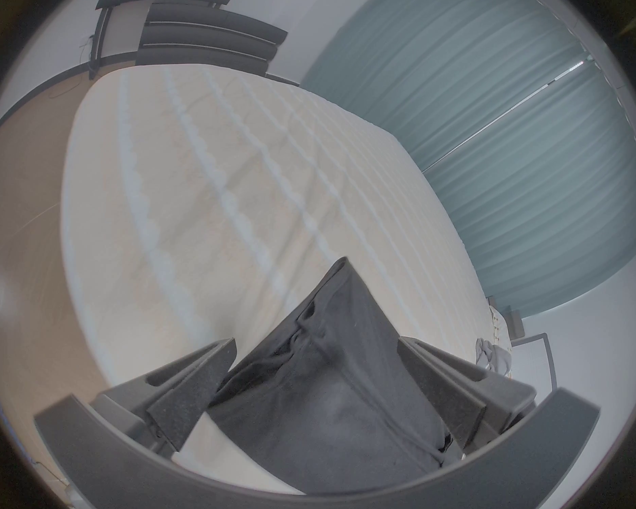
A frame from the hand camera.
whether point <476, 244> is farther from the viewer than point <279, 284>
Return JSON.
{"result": true}
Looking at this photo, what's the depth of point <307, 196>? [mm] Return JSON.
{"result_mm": 218}
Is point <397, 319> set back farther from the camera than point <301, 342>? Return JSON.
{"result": true}
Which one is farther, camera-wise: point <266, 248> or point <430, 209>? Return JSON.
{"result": "point <430, 209>"}
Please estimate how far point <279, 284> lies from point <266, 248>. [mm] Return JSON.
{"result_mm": 34}
